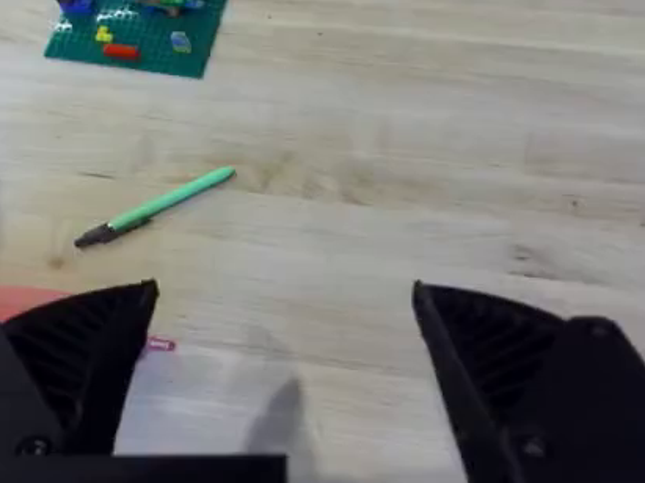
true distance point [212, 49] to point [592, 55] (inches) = 14
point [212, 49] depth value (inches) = 22
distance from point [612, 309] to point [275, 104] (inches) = 13
